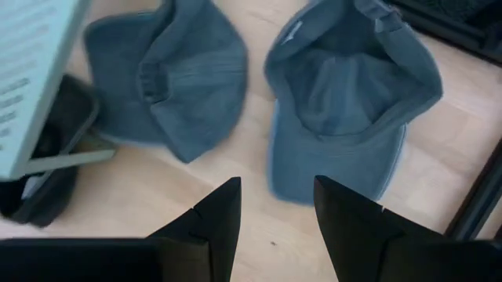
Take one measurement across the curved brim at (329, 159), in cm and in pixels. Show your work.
Physical size ≈ 14.5 cm
Endpoints: (269, 148), (393, 172)
Size in the image = sqrt((393 - 269)^2 + (172 - 148)^2) = 126 px
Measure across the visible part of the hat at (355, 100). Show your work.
Physical size ≈ 18.2 cm
Endpoints: (276, 103), (439, 98)
Size in the image = sqrt((439 - 276)^2 + (103 - 98)^2) = 163 px
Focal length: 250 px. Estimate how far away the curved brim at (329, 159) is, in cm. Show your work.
Depth = focal length * physical size / size in the image = 250 * 14.5 / 126 = 28.8 cm
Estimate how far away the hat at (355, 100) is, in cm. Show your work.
Depth = focal length * physical size / size in the image = 250 * 18.2 / 163 = 27.9 cm
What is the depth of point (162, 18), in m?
0.297
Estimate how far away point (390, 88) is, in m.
0.309
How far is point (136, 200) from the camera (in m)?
0.376
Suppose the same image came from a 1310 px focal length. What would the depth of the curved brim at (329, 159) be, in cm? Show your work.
Depth = focal length * physical size / size in the image = 1310 * 14.5 / 126 = 150.8 cm
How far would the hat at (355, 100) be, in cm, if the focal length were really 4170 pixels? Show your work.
Depth = focal length * physical size / size in the image = 4170 * 18.2 / 163 = 465.6 cm
